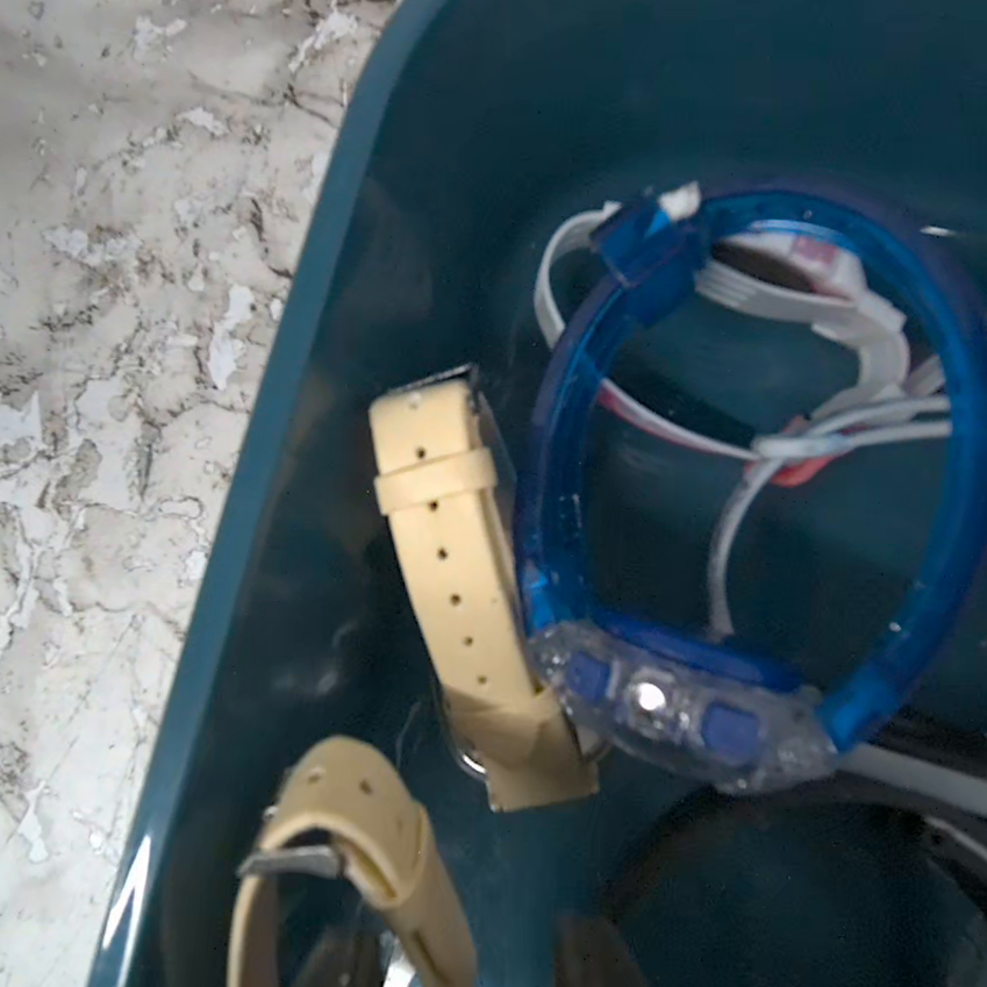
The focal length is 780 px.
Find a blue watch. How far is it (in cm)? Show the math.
Location: (696, 706)
Edge pixels: (658, 764), (864, 198)
Apparent size = √((864 − 658)² + (764 − 198)²) = 602 px
Actual size ≈ 7.7 cm
Depth = focal length × actual size ÷ apparent size = 780 × 7.7 ÷ 602 = 10.0 cm
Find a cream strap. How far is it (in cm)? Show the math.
Location: (433, 459)
Edge pixels: (408, 388), (541, 805)
Apparent size = √((541 − 408)² + (805 − 388)²) = 438 px
Actual size ≈ 6.5 cm
Depth = focal length × actual size ÷ apparent size = 780 × 6.5 ÷ 438 = 11.6 cm
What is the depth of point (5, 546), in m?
0.18
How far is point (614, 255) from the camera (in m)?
0.11
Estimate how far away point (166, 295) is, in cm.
18.6
